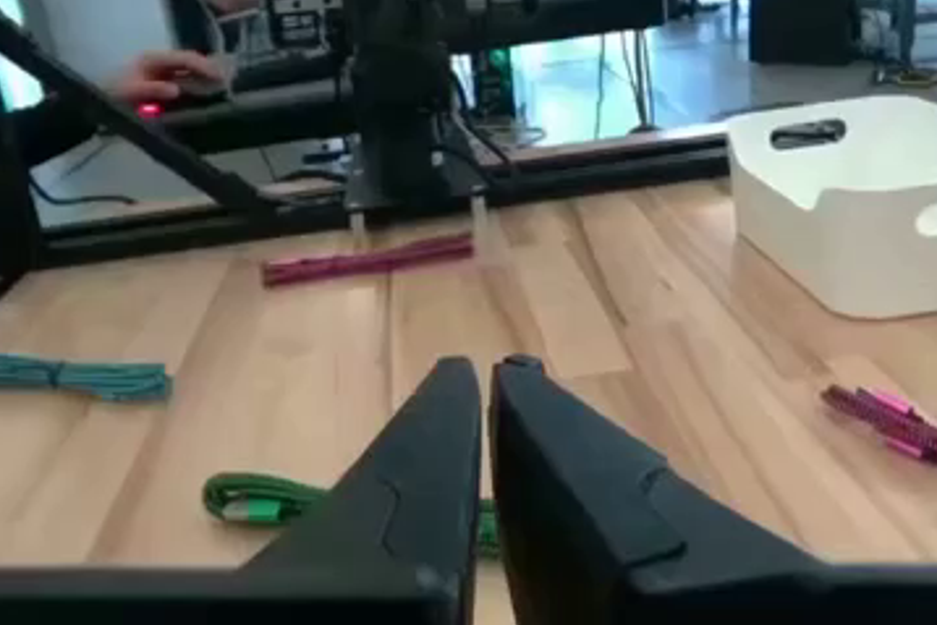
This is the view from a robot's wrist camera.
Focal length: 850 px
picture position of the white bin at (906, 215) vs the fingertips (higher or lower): higher
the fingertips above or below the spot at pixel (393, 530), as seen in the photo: above
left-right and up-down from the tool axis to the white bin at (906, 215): 0.258 m to the right / 0.091 m down
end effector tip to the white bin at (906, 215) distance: 0.434 m
